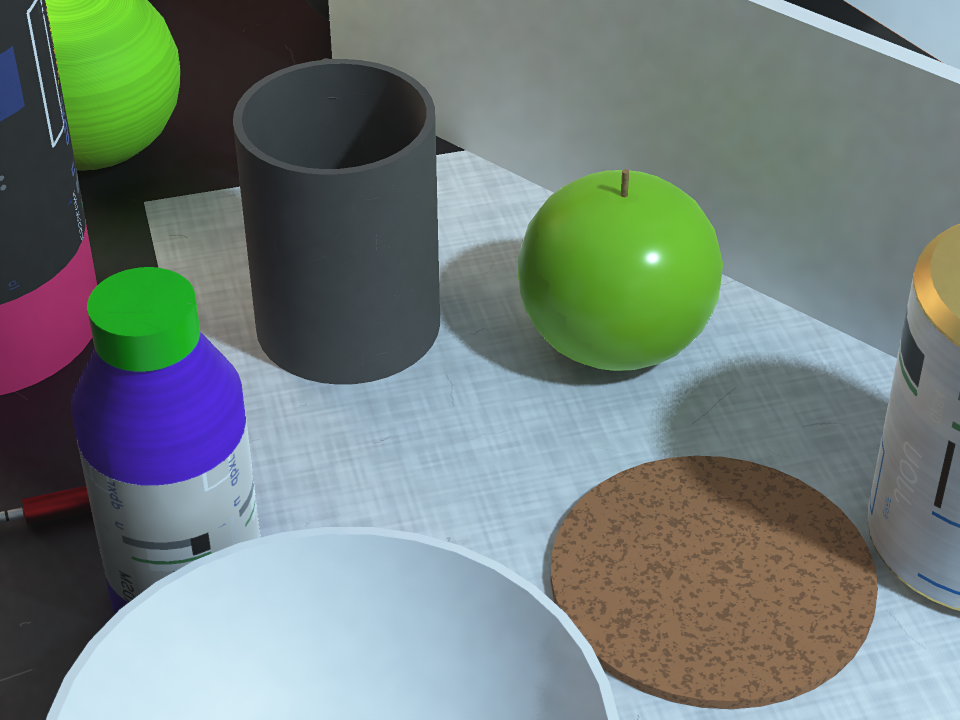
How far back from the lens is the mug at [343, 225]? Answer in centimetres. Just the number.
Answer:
62.4
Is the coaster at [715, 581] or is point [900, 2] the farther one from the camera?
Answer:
point [900, 2]
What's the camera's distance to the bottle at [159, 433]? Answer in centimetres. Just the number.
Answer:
52.7
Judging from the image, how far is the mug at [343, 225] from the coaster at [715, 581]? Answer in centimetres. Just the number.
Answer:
16.9
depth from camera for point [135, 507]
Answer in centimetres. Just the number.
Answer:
54.3
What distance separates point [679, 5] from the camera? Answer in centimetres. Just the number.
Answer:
66.0
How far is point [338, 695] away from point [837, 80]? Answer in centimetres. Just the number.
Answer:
26.4
